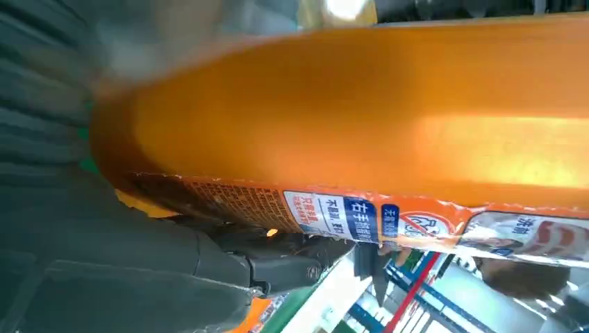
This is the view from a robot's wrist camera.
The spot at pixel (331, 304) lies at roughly 90.2cm from the camera.
